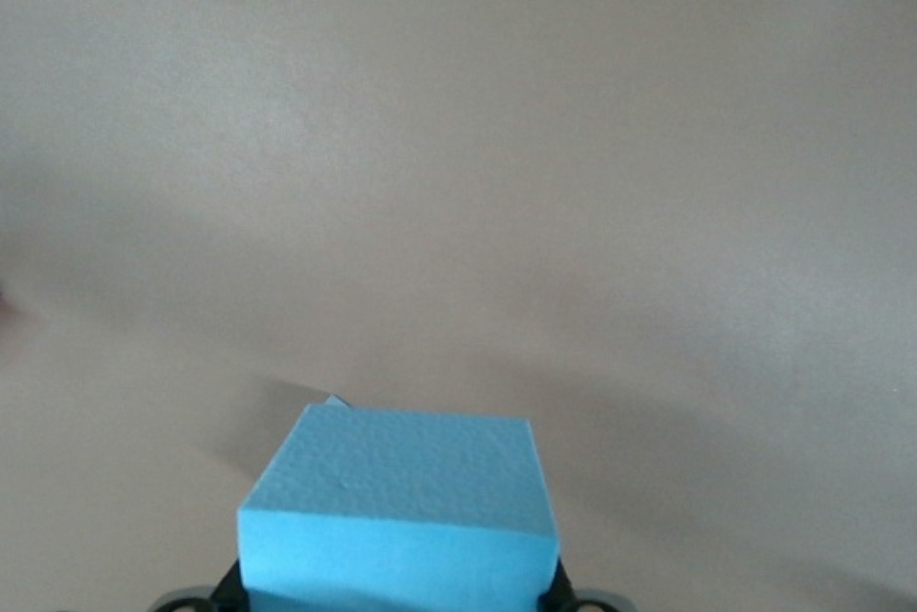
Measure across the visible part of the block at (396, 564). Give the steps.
Actual span: about 5.8 cm
Edge pixels: (241, 564), (555, 564)
Apparent span = 555 - 241 = 314 px
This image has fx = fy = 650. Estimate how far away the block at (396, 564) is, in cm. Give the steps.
Distance from the camera = focal length * actual span / apparent span = 650 * 5.8 / 314 = 12.0 cm
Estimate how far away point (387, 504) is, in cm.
11.9
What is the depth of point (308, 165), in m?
0.366
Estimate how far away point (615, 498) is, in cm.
40.0
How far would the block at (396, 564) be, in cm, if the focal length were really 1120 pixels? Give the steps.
Distance from the camera = focal length * actual span / apparent span = 1120 * 5.8 / 314 = 20.7 cm
